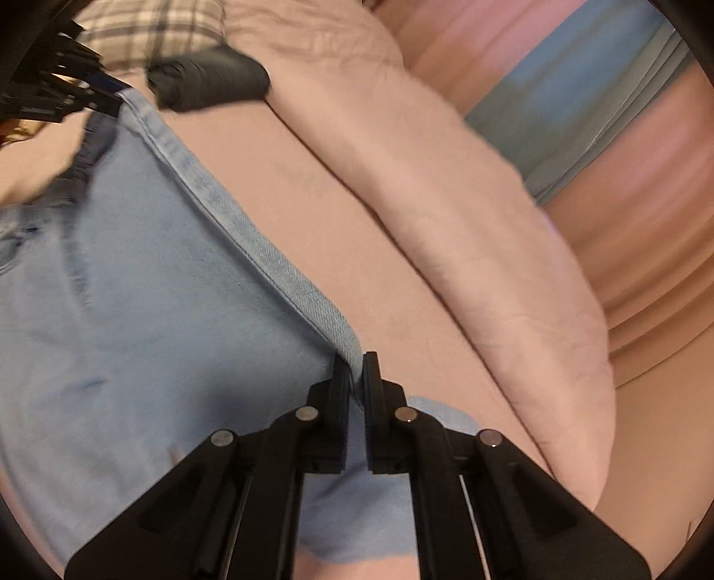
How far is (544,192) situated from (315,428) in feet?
3.715

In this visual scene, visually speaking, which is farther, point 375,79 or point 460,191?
point 375,79

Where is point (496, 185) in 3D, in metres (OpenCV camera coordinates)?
(0.355, -0.263, 0.620)

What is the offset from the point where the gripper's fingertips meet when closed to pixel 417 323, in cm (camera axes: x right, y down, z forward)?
(8.0, 1.3, 24.8)

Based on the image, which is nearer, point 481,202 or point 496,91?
point 481,202

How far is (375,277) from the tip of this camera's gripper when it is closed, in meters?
0.254

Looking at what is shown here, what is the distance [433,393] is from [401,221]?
26.0 cm

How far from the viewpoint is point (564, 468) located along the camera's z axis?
0.359 m

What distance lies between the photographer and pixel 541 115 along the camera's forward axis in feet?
2.392

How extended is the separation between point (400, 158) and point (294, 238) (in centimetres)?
24.6

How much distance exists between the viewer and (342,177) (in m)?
0.443

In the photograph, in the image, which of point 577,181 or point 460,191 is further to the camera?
point 577,181

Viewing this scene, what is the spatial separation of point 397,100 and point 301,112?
0.341 metres

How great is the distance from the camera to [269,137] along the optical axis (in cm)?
41.8

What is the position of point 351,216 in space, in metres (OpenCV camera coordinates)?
(-0.013, -0.108, 0.412)

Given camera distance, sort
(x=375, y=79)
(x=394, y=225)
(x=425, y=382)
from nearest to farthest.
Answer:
(x=425, y=382)
(x=394, y=225)
(x=375, y=79)

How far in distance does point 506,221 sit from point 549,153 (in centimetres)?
59.2

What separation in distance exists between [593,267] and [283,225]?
1153mm

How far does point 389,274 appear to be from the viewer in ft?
1.287

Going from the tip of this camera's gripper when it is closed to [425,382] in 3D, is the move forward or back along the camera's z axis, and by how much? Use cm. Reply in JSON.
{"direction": "forward", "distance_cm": 20.4}

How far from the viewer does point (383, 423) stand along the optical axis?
0.245 feet

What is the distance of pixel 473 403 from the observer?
1.166ft

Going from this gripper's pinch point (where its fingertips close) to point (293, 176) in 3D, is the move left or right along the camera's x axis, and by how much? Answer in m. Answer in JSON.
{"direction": "left", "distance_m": 0.104}

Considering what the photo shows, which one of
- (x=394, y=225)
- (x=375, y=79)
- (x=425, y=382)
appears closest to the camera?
(x=425, y=382)

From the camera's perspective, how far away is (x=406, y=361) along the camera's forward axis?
13.24 inches

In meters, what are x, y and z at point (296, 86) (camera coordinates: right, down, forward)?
(-0.131, -0.419, 0.455)

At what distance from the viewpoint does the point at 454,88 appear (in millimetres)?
893
